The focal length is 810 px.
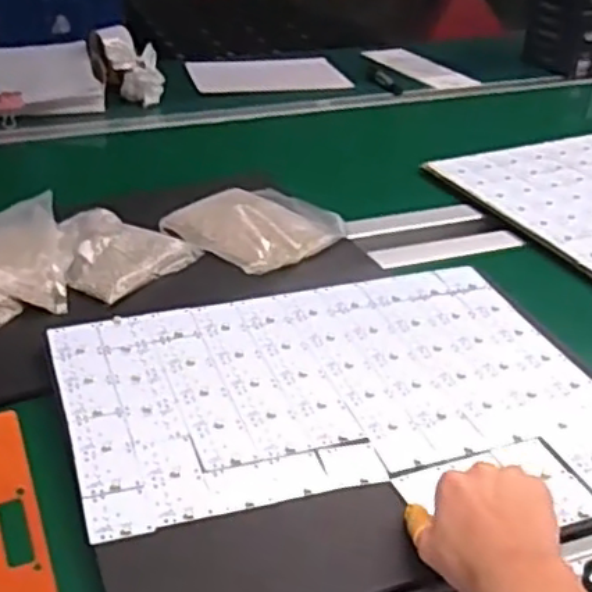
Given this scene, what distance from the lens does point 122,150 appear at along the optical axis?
1337 mm

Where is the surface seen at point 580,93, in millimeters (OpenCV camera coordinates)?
(540, -384, 1583)

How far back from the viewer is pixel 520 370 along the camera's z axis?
0.766 metres

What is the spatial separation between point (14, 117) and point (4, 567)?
1031 millimetres

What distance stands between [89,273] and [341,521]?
0.405 metres

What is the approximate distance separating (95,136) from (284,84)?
1.225 feet

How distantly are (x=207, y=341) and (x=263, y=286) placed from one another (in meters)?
0.115

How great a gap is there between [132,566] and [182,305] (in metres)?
0.325

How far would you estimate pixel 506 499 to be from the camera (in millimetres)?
531

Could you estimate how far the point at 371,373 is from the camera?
2.463 ft

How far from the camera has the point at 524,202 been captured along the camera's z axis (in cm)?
107.6

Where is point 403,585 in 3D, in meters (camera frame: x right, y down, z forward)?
(0.075, 0.203, 0.564)

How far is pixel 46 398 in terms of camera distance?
0.691 m

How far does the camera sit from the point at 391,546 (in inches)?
23.16

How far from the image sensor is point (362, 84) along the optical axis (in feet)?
4.890

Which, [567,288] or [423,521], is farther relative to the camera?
[567,288]

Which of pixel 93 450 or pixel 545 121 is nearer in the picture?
pixel 93 450

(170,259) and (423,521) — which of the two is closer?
(423,521)

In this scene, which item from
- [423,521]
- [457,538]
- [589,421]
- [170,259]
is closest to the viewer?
[457,538]

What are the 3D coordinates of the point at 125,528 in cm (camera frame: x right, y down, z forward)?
(-12.4, 16.9, 57.8)

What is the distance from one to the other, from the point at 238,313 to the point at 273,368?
0.303 ft

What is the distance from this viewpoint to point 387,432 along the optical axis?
0.682 m

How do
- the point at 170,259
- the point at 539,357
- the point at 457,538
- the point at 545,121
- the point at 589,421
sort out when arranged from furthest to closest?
1. the point at 545,121
2. the point at 170,259
3. the point at 539,357
4. the point at 589,421
5. the point at 457,538
